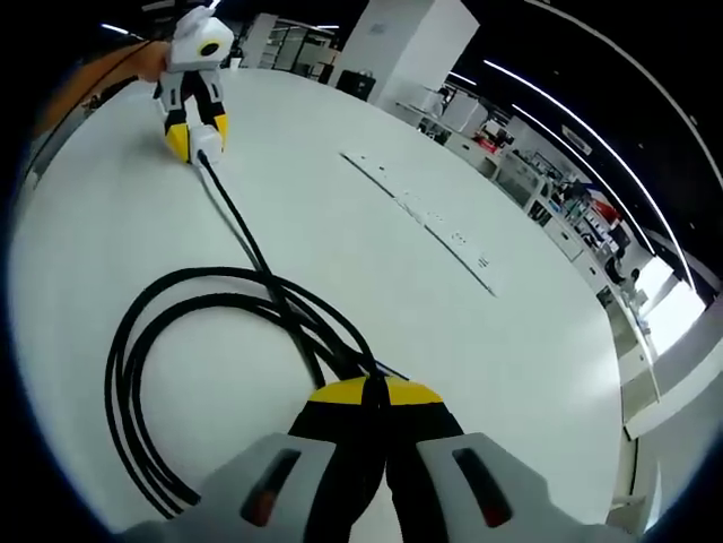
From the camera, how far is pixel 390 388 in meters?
0.096

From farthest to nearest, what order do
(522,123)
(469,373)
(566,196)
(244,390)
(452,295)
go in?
1. (522,123)
2. (566,196)
3. (452,295)
4. (469,373)
5. (244,390)

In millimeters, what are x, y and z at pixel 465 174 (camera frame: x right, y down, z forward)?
(270, -295, 618)

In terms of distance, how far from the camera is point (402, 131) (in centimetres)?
68.9

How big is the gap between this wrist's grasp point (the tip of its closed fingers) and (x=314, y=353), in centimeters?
4.8

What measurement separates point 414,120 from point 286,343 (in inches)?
132.90

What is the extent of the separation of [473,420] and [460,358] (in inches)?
2.09

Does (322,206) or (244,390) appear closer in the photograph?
(244,390)

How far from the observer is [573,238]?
1493 mm

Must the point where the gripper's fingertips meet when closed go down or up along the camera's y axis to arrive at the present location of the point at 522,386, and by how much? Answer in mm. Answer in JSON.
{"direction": "down", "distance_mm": 52}

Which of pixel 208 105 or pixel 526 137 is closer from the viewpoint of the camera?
pixel 208 105

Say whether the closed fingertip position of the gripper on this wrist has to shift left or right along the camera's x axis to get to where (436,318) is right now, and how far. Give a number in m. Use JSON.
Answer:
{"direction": "right", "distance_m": 0.041}

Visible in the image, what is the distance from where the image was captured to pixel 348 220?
234 mm

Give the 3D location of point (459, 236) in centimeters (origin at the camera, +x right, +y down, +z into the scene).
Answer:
(11.7, -5.2, 30.9)

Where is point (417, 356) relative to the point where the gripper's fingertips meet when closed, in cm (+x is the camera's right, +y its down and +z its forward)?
(2.0, 0.3, 3.4)

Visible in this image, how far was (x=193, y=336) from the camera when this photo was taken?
106 mm

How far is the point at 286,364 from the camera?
0.123 metres

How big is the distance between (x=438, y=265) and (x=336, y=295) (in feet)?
0.412

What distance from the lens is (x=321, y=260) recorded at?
18.5cm

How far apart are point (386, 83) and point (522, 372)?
3.011 meters

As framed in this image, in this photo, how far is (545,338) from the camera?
247 millimetres

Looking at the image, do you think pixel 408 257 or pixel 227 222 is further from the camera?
pixel 408 257

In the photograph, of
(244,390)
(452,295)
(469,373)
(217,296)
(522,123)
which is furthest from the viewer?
(522,123)

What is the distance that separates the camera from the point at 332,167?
301 millimetres

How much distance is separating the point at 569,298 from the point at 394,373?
0.486m

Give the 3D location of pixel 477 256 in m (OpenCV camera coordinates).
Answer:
(0.138, -0.026, 0.298)

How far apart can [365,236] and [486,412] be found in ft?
0.622
